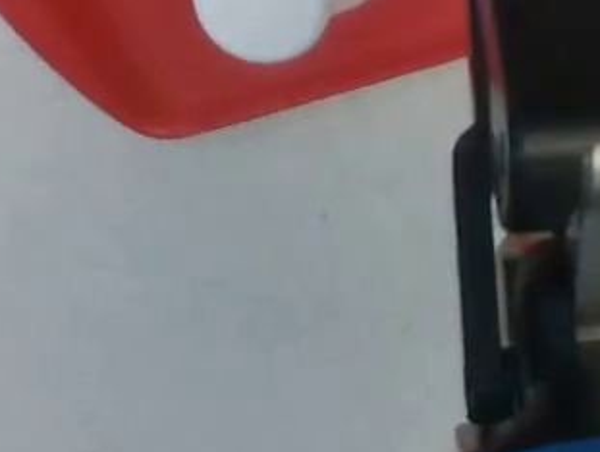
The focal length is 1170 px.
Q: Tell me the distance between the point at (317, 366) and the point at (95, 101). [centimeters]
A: 19.7 centimeters
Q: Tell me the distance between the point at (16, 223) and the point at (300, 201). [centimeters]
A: 14.5 centimeters
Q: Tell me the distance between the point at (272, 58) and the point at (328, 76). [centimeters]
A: 25.3 centimeters
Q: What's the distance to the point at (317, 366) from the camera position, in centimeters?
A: 63.6 centimeters
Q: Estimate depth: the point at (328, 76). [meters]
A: 0.524 meters
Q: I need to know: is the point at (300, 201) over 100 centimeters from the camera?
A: nope
